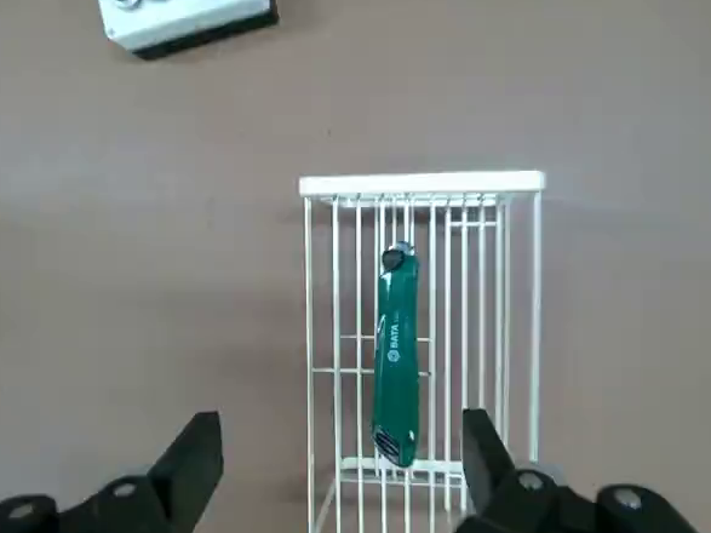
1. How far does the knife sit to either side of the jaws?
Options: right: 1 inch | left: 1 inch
right: 1 inch
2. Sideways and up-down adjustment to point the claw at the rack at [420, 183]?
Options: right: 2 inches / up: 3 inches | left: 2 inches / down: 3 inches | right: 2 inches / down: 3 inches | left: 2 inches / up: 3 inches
right: 2 inches / up: 3 inches
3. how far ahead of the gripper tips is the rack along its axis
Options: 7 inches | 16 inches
7 inches
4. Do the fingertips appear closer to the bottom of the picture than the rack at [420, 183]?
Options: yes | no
yes
